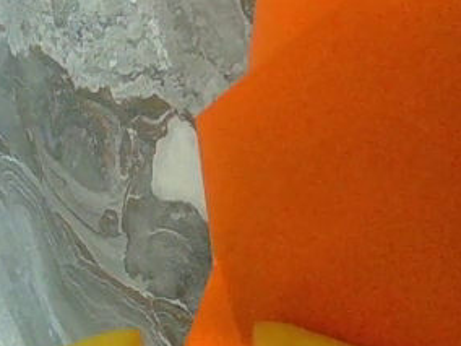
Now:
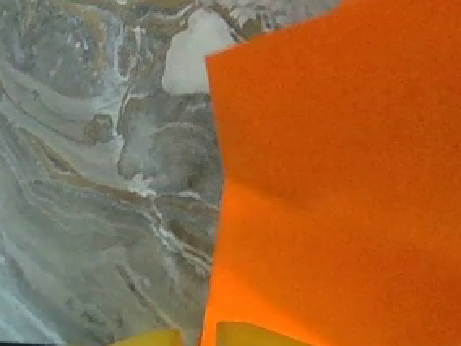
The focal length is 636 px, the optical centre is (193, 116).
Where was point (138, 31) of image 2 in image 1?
[131, 132]
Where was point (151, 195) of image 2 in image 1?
[150, 297]
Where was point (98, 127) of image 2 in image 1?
[108, 222]
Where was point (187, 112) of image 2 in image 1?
[172, 220]
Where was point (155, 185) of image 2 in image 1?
[152, 288]
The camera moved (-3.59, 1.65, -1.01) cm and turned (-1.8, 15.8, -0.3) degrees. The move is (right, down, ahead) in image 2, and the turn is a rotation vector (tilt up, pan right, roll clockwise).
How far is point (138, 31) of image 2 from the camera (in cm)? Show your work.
In image 1: (131, 132)
Lens distortion: small
Without the rotation = (131, 132) rotated by (1.8, -15.8, 0.3) degrees = (-56, 111)
Shift in x = -56 - 138 = -194 px
Pixels from centre = -56 - 193 = -249 px
Depth = (focal length · move right - pixels from centre · move ahead) / shift = (636 · (-3.59) - (-249) · (-1.01)) / (-194) = (-2283.24 - 251.49) / (-194) = -2534.73 / (-194) = 13.1 cm
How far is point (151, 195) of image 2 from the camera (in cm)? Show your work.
In image 1: (150, 297)
Lens distortion: small
Without the rotation = (150, 297) rotated by (1.8, -15.8, 0.3) degrees = (-34, 285)
Shift in x = -34 - 151 = -185 px
Pixels from centre = -34 - 193 = -227 px
Depth = (focal length · move right - pixels from centre · move ahead) / shift = (636 · (-3.59) - (-227) · (-1.01)) / (-185) = (-2283.24 - 229.27) / (-185) = -2512.51 / (-185) = 13.6 cm
